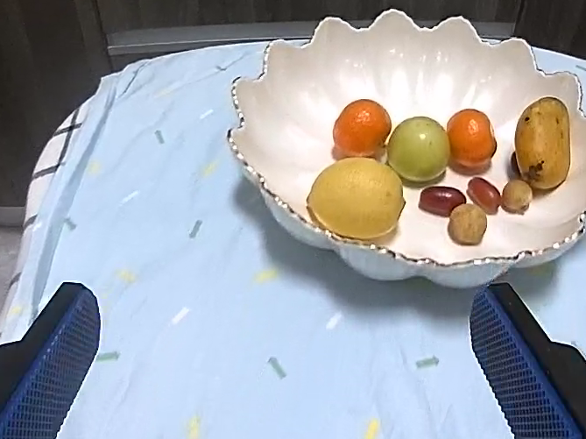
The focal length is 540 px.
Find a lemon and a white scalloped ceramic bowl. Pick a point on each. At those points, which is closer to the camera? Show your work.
Lemon: pixel (356, 195), depth ≈ 32.9 cm
White scalloped ceramic bowl: pixel (434, 73), depth ≈ 47.1 cm
Depths: 32.9 < 47.1
Closer: lemon
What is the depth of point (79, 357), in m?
0.099
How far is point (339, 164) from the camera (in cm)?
34.6
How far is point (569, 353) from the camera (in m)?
0.082
